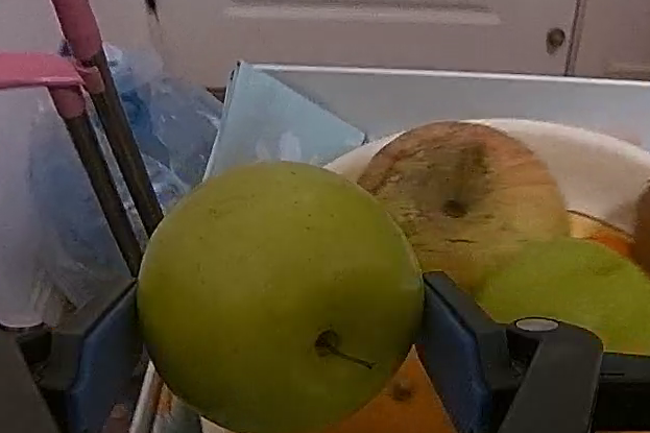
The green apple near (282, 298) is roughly forty-nine millimetres across.
